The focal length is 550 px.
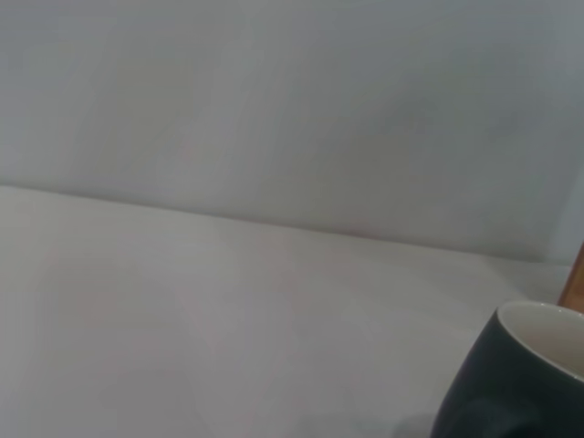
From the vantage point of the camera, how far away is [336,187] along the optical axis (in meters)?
0.554

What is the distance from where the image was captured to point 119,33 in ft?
1.463

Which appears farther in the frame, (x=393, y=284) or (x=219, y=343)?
(x=393, y=284)

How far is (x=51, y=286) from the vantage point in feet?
1.124

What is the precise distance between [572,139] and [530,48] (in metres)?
0.122

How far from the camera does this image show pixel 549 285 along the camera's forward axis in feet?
1.943

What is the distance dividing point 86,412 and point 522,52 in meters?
0.492

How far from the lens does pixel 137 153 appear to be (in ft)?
1.611

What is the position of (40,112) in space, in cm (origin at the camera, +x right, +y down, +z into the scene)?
(-19.9, -8.9, 45.6)

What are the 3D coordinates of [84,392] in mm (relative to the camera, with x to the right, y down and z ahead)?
(-94, 80, 262)

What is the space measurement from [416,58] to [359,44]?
0.059 meters

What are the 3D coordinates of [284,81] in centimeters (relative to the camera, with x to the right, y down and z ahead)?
(-0.1, -12.4, 49.4)

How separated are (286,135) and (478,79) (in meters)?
0.194

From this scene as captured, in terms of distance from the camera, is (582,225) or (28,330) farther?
(582,225)

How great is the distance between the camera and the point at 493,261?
626mm

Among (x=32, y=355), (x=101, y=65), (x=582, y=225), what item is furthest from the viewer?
(x=582, y=225)

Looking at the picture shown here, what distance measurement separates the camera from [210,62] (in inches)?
18.59

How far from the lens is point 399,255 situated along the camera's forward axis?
22.15 inches

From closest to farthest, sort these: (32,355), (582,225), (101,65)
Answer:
(32,355)
(101,65)
(582,225)

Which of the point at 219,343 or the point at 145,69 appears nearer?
the point at 219,343

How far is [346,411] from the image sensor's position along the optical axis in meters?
0.298

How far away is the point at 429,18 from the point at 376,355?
1.016 feet

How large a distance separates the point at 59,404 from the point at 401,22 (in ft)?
1.342
